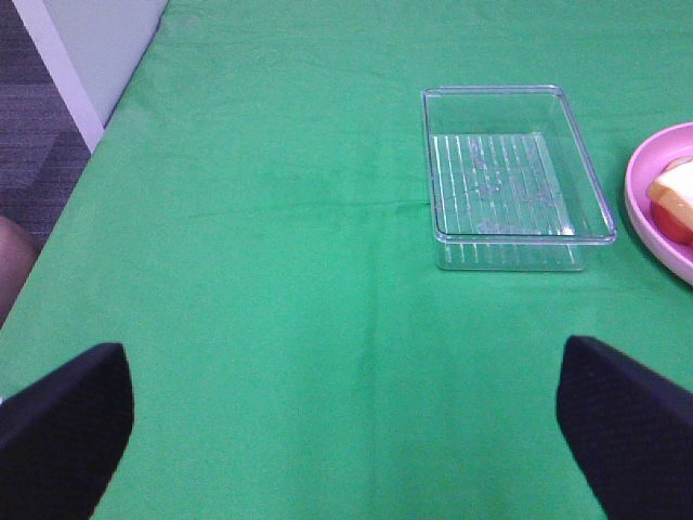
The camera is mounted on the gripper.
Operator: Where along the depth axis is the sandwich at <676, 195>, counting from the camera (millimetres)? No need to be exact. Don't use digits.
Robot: Four hundred fifty millimetres
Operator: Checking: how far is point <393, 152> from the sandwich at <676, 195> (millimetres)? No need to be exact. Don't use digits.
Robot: Two hundred forty-seven millimetres
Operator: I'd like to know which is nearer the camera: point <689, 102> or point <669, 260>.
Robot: Point <669, 260>
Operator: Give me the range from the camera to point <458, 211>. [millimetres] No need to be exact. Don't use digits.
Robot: Four hundred seventy-nine millimetres
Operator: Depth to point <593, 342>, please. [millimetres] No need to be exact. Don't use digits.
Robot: One hundred thirteen millimetres
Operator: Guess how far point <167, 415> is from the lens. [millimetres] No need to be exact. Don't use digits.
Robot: Three hundred sixty-nine millimetres
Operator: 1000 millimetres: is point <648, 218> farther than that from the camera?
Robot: No
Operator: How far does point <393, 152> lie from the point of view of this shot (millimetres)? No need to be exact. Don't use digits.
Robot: Five hundred thirty-two millimetres
